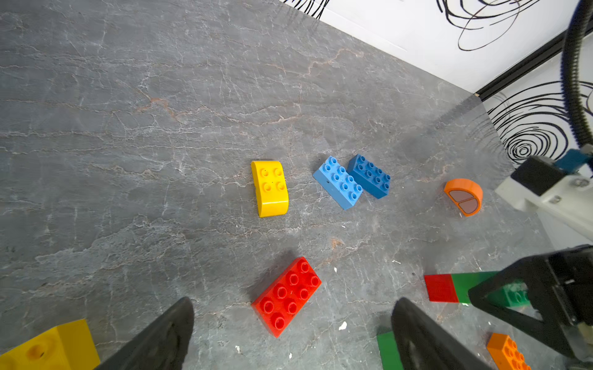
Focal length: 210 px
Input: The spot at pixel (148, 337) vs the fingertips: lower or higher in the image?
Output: In the image, the spot at pixel (148, 337) appears lower than the fingertips.
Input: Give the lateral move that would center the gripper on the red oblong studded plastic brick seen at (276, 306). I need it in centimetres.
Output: Around 1.6 centimetres left.
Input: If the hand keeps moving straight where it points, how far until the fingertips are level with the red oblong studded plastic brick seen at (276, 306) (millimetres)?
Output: Roughly 59 millimetres ahead of the tips.
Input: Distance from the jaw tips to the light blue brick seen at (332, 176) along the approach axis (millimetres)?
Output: I'd say 183 millimetres.
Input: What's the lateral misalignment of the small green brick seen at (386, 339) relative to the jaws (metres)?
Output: Approximately 0.101 metres right.
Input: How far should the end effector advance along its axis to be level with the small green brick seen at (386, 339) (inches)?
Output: That'd be 2.7 inches.
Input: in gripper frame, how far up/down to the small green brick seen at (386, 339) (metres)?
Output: Go 0.153 metres down.
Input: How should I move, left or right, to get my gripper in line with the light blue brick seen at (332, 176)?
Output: From what I can see, right.
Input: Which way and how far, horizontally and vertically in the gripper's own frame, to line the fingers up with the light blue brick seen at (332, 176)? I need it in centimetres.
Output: Move 5.0 centimetres right and 2.1 centimetres down.
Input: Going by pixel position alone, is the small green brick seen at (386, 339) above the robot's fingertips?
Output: No.
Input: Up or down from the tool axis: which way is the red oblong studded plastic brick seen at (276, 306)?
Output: You'd move down.
